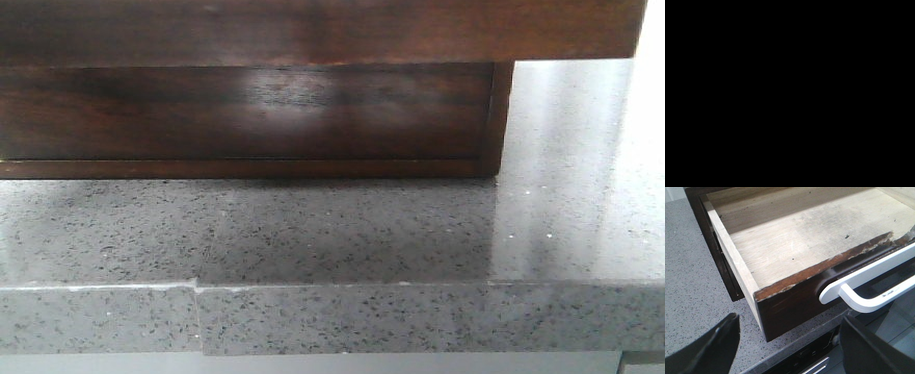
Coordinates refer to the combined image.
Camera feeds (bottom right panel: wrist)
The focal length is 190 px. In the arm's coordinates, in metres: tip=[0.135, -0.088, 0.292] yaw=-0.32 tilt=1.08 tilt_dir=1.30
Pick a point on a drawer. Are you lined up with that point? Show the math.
Drawer: at (794, 304)
Going straight down, the gripper lands at: (793, 369)
Error right in the image ≈ 0.002 m
Error up in the image ≈ 0.034 m
Image right, in the arm's axes = (cos(yaw), sin(yaw)) = (cos(-0.32), sin(-0.32)) = (0.949, -0.315)
Image up, in the arm's axes = (-sin(yaw), cos(yaw)) = (0.315, 0.949)
Move = error right × image right + error up × image up = 0.002 × (0.949, -0.315) + 0.034 × (0.315, 0.949) = (0.013, 0.032) m
Target = tip + move = (0.135, -0.088) + (0.013, 0.032) = (0.148, -0.056) m
Length of the move = √(0.013² + 0.032²) = 0.035 m
Lined up (within 0.02 m)? 0.035 ≥ 0.02, so no
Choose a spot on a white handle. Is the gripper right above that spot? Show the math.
White handle: at (870, 303)
Going straight down, the gripper lands at: (793, 369)
Error right in the image ≈ 0.066 m
Error up in the image ≈ 0.036 m
Image right, in the arm's axes = (cos(yaw), sin(yaw)) = (cos(-0.32), sin(-0.32)) = (0.949, -0.315)
Image up, in the arm's axes = (-sin(yaw), cos(yaw)) = (0.315, 0.949)
Move = error right × image right + error up × image up = 0.066 × (0.949, -0.315) + 0.036 × (0.315, 0.949) = (0.074, 0.013) m
Target = tip + move = (0.135, -0.088) + (0.074, 0.013) = (0.209, -0.075) m
Length of the move = √(0.074² + 0.013²) = 0.075 m
Lined up (within 0.02 m)? 0.075 ≥ 0.02, so no
